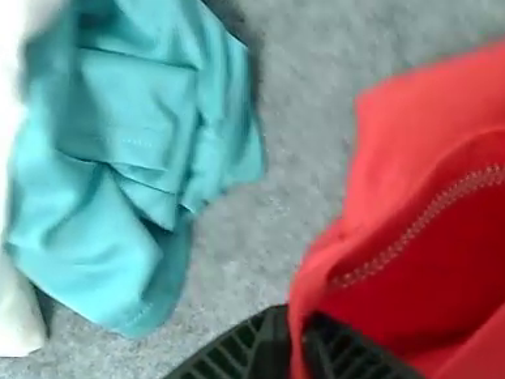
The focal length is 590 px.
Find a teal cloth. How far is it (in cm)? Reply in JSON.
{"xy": [138, 133], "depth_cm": 24.7}
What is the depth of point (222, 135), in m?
0.251
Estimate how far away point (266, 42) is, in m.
0.266
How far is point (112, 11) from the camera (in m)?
0.244
